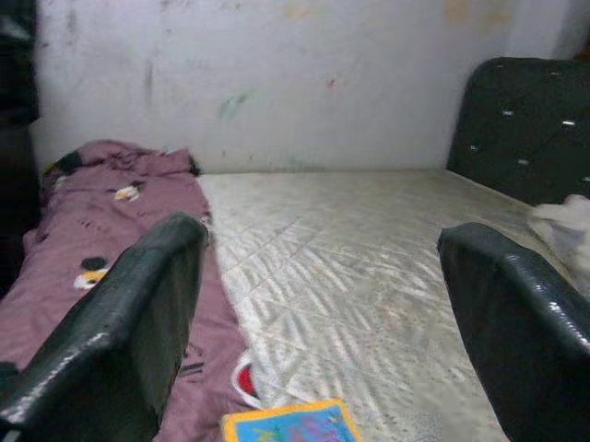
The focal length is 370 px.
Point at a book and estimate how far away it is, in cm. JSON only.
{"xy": [293, 424], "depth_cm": 42.1}
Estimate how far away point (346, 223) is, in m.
0.975
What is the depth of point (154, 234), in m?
0.081
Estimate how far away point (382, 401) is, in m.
0.462
